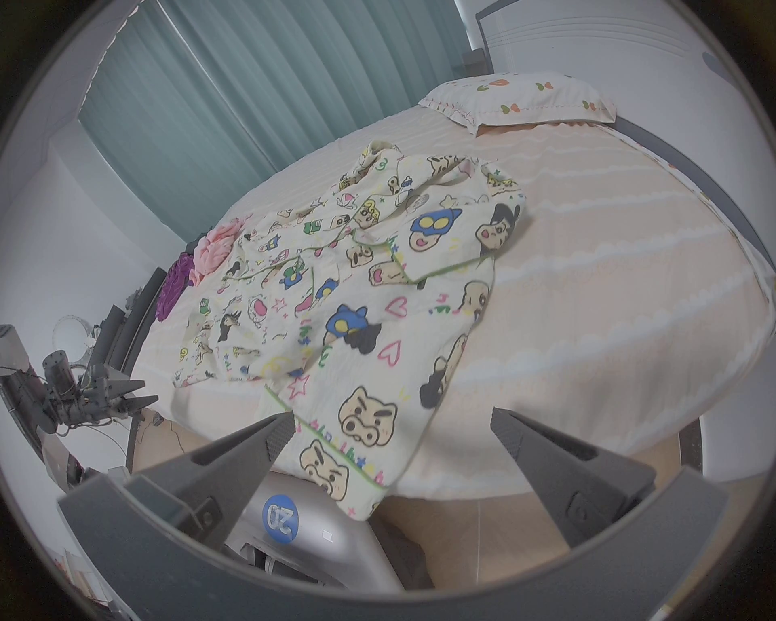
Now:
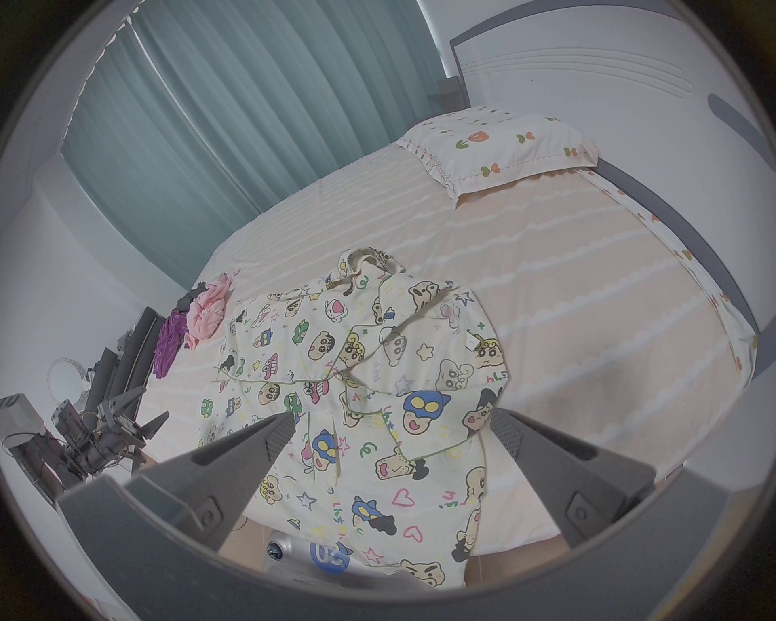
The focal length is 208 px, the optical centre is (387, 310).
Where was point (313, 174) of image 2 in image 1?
[331, 138]
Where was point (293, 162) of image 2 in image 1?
[313, 124]
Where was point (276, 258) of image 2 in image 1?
[290, 196]
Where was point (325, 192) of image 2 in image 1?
[344, 144]
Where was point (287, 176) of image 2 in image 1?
[306, 140]
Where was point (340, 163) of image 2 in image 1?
[360, 126]
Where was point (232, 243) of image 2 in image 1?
[246, 199]
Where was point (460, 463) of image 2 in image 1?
[489, 331]
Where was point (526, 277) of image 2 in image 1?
[546, 179]
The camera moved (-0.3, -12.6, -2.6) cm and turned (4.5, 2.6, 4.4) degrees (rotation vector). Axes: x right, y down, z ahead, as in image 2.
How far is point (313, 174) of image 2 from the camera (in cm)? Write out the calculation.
Same point in image 1: (331, 138)
Lens distortion: too large to triangulate
Depth ≈ 131.1 cm
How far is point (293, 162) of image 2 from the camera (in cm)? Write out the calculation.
Same point in image 1: (313, 124)
Lens distortion: too large to triangulate
Depth ≈ 121.6 cm
